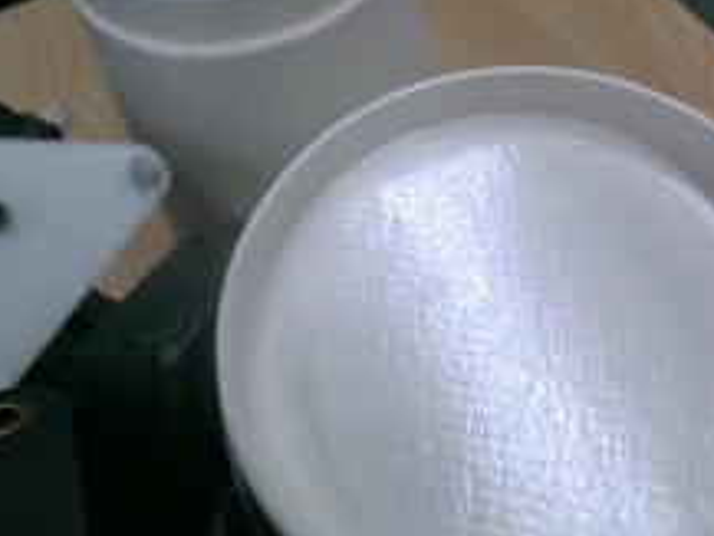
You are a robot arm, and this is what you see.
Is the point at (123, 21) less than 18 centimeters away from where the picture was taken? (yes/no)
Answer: yes
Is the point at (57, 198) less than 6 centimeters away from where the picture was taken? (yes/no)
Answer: no
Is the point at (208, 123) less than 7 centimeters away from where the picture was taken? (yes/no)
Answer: no
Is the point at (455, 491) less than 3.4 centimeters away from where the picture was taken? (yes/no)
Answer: no
